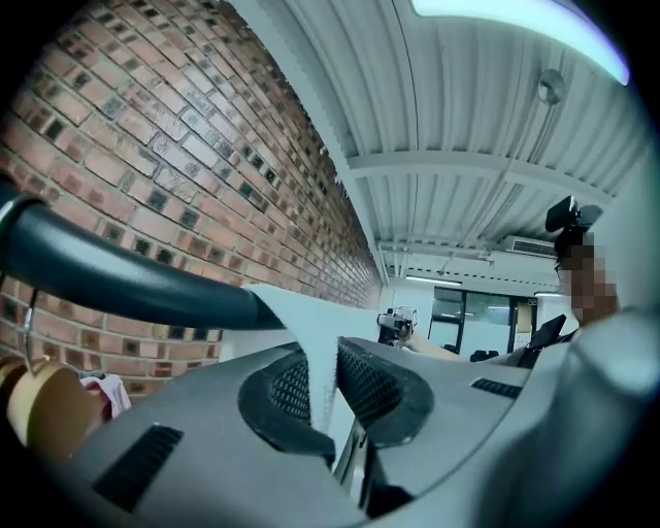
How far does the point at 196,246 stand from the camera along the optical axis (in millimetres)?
360

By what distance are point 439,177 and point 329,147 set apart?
1169 millimetres

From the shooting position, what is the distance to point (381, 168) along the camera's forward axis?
1.218m

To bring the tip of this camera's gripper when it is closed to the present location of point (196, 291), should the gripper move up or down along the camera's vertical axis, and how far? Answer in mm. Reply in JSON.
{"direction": "up", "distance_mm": 40}

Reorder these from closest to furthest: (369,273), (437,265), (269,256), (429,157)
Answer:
(269,256) → (429,157) → (369,273) → (437,265)

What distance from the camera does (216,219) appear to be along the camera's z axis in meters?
0.402

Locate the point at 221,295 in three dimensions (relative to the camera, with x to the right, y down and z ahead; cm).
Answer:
(-5.0, 1.6, 6.4)

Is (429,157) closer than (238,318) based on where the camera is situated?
No

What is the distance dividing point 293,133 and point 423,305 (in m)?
4.223

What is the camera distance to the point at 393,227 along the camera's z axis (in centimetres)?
233.7

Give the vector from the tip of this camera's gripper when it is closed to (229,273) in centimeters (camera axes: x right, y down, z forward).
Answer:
(-32.6, -1.1, 35.3)

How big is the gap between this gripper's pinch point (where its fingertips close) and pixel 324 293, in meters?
0.990

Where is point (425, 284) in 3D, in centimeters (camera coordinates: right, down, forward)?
(254.1, 59.7, 361.7)

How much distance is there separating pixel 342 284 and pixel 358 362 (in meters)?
1.321

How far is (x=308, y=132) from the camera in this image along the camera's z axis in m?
0.711

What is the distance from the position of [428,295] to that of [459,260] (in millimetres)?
1209

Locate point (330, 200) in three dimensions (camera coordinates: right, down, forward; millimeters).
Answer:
(25, -409, 1015)

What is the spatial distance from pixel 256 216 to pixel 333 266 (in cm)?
74.2

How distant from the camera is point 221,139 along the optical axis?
0.354 metres

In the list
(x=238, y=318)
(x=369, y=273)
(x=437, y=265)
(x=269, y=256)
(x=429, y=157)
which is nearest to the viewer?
(x=238, y=318)

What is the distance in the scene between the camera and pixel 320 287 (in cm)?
101.5

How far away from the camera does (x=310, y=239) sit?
0.864m

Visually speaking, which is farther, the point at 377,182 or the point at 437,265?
the point at 437,265

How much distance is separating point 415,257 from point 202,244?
11.819ft

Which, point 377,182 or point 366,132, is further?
point 377,182

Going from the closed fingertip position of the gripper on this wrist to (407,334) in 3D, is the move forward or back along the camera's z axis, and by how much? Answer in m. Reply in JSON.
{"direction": "forward", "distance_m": 0.294}

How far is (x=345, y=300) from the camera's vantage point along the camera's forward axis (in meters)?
1.514
